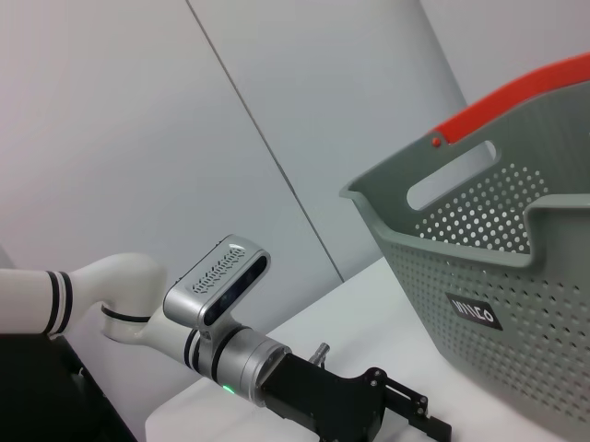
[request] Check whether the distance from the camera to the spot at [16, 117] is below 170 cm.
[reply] yep
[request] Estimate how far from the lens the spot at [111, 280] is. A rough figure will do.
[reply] 55 cm
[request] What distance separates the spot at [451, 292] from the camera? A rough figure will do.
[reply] 41 cm
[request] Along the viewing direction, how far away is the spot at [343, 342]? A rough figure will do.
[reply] 70 cm
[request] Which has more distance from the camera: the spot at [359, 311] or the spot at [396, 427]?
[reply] the spot at [359, 311]
